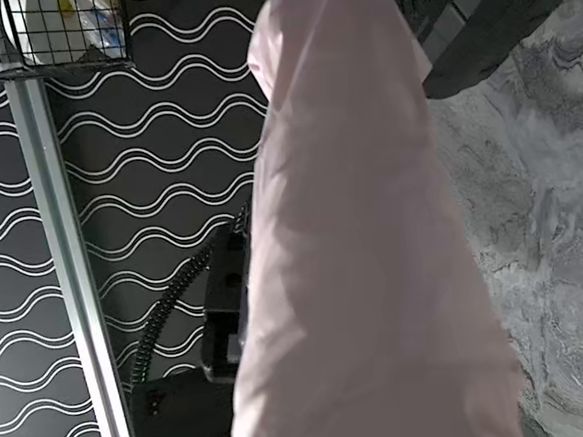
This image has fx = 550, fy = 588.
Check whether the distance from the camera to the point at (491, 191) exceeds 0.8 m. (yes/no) No
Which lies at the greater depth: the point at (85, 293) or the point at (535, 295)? The point at (85, 293)
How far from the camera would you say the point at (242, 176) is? Approx. 0.659 m
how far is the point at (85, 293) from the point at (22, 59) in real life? Approx. 0.264 m
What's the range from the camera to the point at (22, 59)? Approx. 0.430 m
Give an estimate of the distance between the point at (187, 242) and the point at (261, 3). Approx. 0.259 m
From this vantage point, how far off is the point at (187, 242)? Approx. 0.660 m
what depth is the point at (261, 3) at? Approx. 0.633 m
